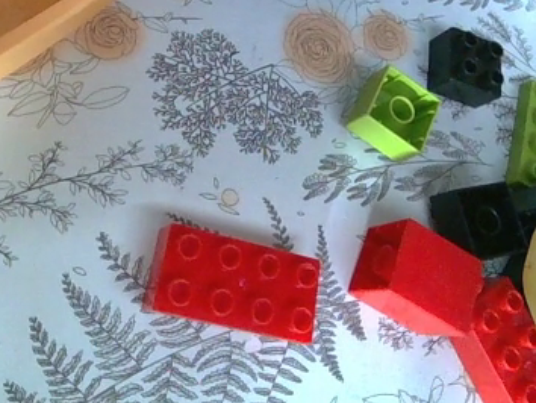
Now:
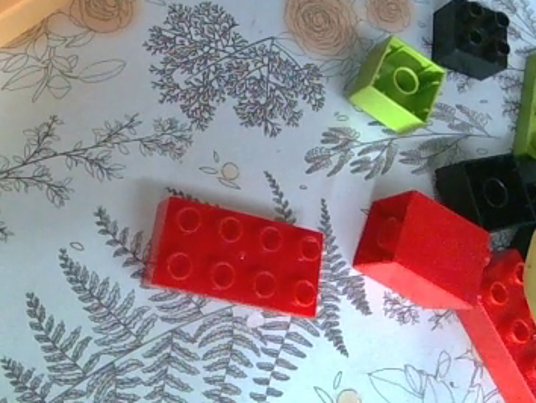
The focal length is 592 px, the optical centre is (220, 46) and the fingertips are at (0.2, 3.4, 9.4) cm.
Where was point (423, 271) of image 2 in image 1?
[417, 298]
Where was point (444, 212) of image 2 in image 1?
[438, 240]
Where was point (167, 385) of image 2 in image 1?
out of view
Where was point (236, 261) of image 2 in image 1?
[235, 288]
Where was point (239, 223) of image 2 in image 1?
[239, 250]
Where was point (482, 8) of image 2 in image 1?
[476, 38]
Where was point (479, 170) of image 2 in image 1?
[472, 198]
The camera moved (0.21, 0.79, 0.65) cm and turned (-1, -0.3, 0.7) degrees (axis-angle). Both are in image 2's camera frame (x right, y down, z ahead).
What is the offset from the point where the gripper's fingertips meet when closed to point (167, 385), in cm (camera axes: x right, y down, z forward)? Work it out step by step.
Match in image 1: out of view, so can't triangulate
Depth by eye ≈ 21.0 cm
Right of the camera ≈ -1.9 cm
Down from the camera ≈ 12.2 cm
From the fingertips = (right, down, depth) - fingertips = (-1.9, 12.2, 21.0) - (0.2, 3.4, 9.4) = (-2.1, 8.8, 11.6) cm
Is that point where the fingertips would close? no
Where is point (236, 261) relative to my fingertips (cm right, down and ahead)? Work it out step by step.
Match in image 1: (235, 288)
Lens distortion: small
Without the rotation = (235, 288) rotated by (1, 0.3, -0.7) degrees = (241, 276)
Shift in y = 276 - 261 = 15 px
Pixels from centre = 276 - 46 = 230 px
Depth = (focal length × move down - pixels from centre × move ahead) / shift = (592 × 0.79 - 230 × 0.65) / 15 = (467.68 - 149.5) / 15 = 318.18 / 15 = 21.2 cm
Right of the camera = (x - centre x) × depth / focal length = (236 - 220) × 21.2 / 592 = 0.6 cm
Down from the camera = (y - centre y) × depth / focal length = (261 - 46) × 21.2 / 592 = 7.7 cm
From the fingertips = (right, down, depth) - fingertips = (0.6, 7.7, 21.2) - (0.2, 3.4, 9.4) = (0.4, 4.3, 11.8) cm
Is that point where the fingertips would close? no
